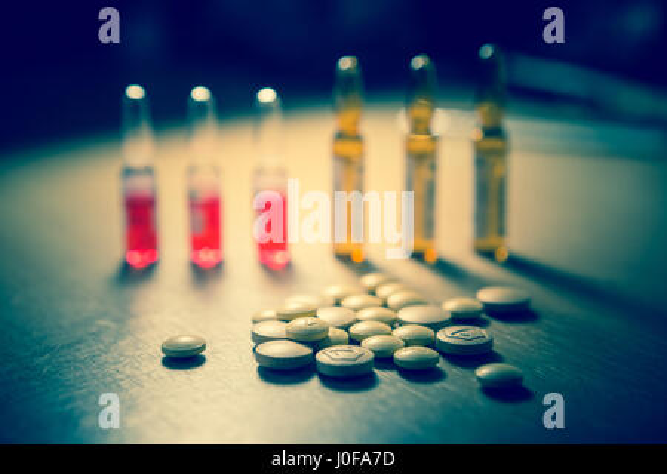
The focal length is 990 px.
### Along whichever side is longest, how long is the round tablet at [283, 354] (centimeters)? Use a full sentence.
Taking its longest dimension, the round tablet at [283, 354] measures about 1.1 centimeters.

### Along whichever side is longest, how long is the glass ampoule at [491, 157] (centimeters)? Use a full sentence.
Taking its longest dimension, the glass ampoule at [491, 157] measures about 5.4 centimeters.

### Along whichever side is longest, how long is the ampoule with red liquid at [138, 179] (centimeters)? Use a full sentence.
Taking its longest dimension, the ampoule with red liquid at [138, 179] measures about 4.7 centimeters.

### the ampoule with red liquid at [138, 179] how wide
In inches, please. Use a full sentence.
The width of the ampoule with red liquid at [138, 179] is 0.3 inches.

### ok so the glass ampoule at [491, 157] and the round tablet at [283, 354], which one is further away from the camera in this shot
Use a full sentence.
Seen from the camera, of the glass ampoule at [491, 157] and the round tablet at [283, 354] the further one is the glass ampoule.

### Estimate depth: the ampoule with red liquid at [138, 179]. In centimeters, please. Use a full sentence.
The ampoule with red liquid at [138, 179] lies at roughly 25.0 centimeters from the camera.

